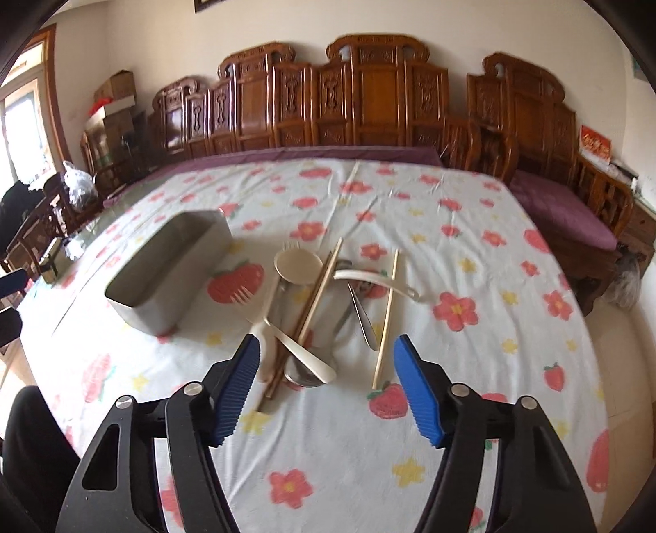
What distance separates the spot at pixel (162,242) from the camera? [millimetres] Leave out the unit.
358
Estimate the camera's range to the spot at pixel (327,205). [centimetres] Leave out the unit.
45
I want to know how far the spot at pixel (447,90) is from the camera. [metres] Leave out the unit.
0.87
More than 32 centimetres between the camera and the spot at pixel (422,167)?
Yes.
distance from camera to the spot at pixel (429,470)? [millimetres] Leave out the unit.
141
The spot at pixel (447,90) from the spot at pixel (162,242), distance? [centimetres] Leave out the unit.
131
